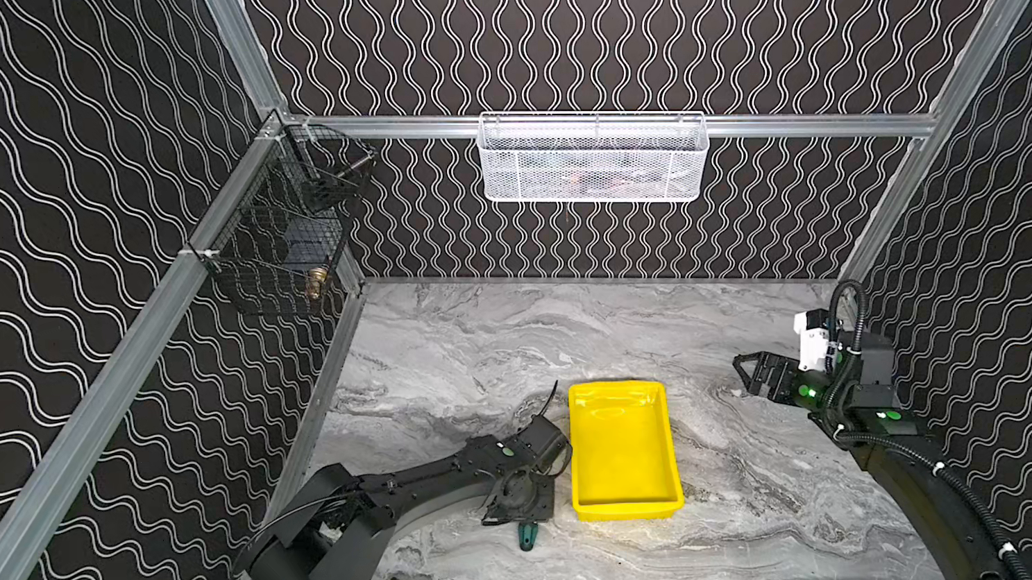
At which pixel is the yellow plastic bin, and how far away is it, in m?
(623, 454), 0.935 m
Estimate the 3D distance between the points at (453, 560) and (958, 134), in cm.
114.1
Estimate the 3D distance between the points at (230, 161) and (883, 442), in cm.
101.1
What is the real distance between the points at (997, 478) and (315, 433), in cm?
118.4
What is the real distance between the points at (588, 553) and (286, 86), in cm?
95.9
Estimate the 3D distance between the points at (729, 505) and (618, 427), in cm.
23.7
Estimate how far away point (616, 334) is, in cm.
113.8
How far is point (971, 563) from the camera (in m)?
0.44
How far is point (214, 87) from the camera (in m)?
0.80
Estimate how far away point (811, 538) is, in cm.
86.0
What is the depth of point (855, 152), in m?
1.01
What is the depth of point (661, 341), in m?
1.12
